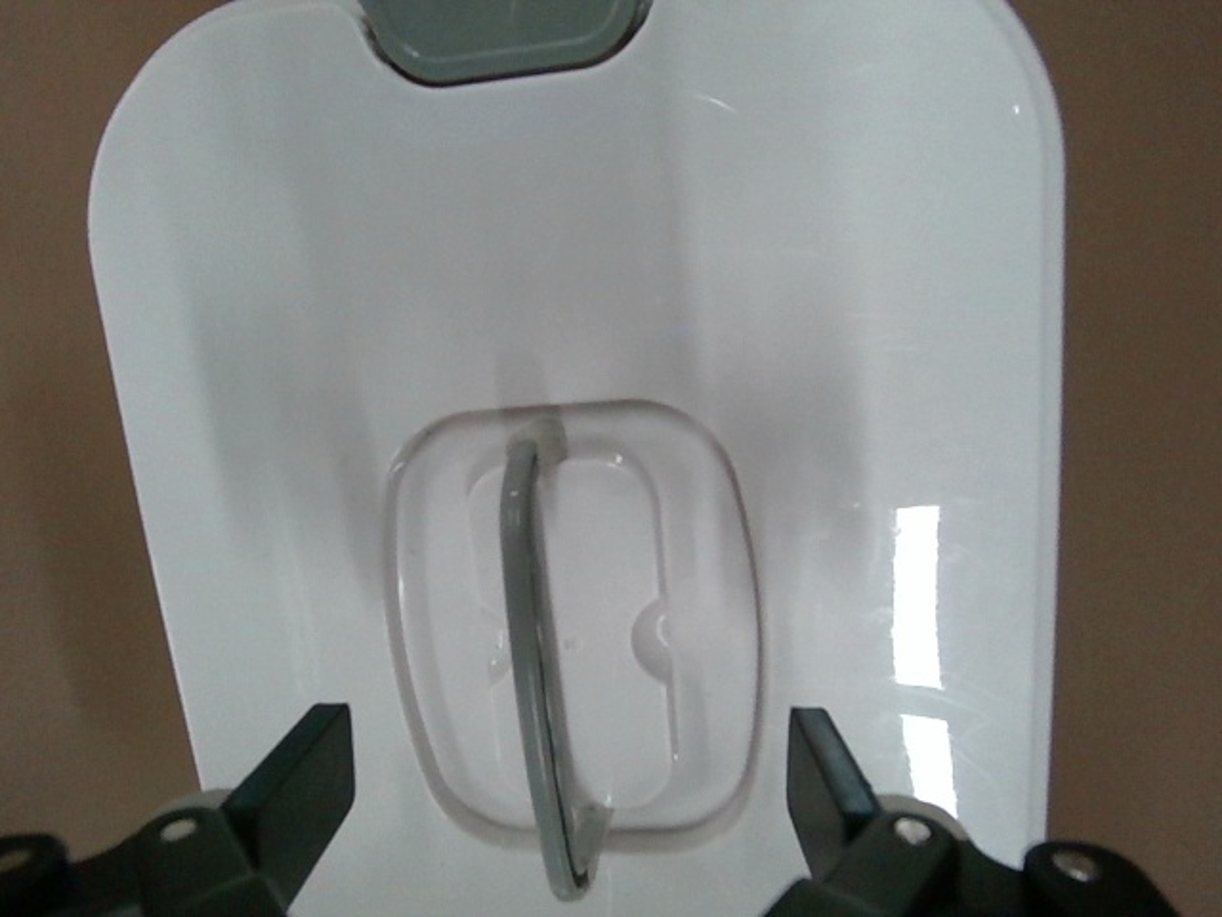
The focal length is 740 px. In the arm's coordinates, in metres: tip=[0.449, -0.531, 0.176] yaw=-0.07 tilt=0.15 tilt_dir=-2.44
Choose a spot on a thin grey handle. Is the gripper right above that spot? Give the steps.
Thin grey handle: at (569, 826)
Spot straight below the gripper: (570, 746)
Offset right in the image ~ 0.000 m
Offset up in the image ~ -0.022 m
Image right, in the arm's axes = (cos(yaw), sin(yaw)) = (cos(-0.07), sin(-0.07)) = (0.998, -0.070)
Image up, in the arm's axes = (-sin(yaw), cos(yaw)) = (0.070, 0.998)
Move = offset right * image right + offset up * image up = 0.000 * (0.998, -0.070) + (-0.022) * (0.070, 0.998) = (-0.002, -0.022) m
Target = tip + move = (0.449, -0.531) + (-0.002, -0.022) = (0.447, -0.553) m
Distance to move = sqrt((-0.002)**2 + (-0.022)**2) = 0.022 m
Lined up (within 0.02 m)? 0.022 >= 0.02, so no
